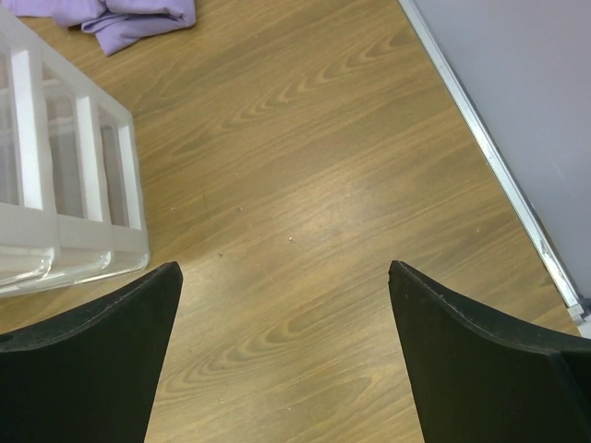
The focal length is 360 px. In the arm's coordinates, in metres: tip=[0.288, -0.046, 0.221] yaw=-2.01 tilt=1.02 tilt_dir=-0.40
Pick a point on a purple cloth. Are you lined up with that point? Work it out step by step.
Purple cloth: pixel (138, 18)
Going straight down, the gripper lands at: (305, 274)
Error right in the picture ≈ -0.168 m
Error up in the picture ≈ 0.263 m
Picture right, in the arm's axes = (cos(yaw), sin(yaw)) = (cos(-2.01), sin(-2.01)) = (-0.425, -0.905)
Picture up, in the arm's axes = (-sin(yaw), cos(yaw)) = (0.905, -0.425)
Move = error right × picture right + error up × picture up = -0.168 × (-0.425, -0.905) + 0.263 × (0.905, -0.425) = (0.309, 0.040) m
Target = tip + move = (0.288, -0.046) + (0.309, 0.040) = (0.597, -0.006) m
Length of the move = √(0.309² + 0.040²) = 0.312 m
Lined up (within 0.02 m)? 0.312 ≥ 0.02, so no
